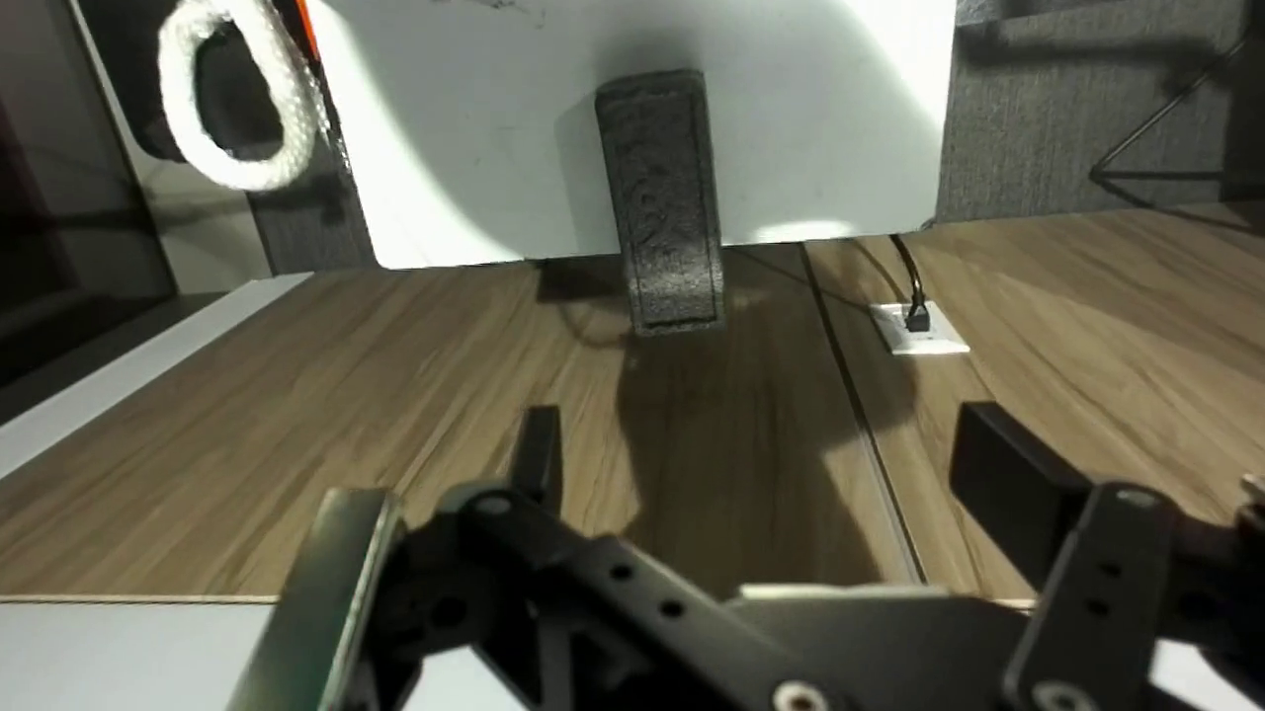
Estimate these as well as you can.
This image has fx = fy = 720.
For a two-finger grasp, how wide is the dark oblong block? Give it in centimetres.
Answer: approximately 4.8 cm
Next: overall length of the dark oblong block. Give it in centimetres.
Answer: approximately 12.3 cm
Compare the depth of the wall outlet and the white plate; which is closer to the camera?
Answer: the white plate
From this vantage point, how far off is the dark oblong block? Give it in centimetres.
Answer: approximately 33.8 cm
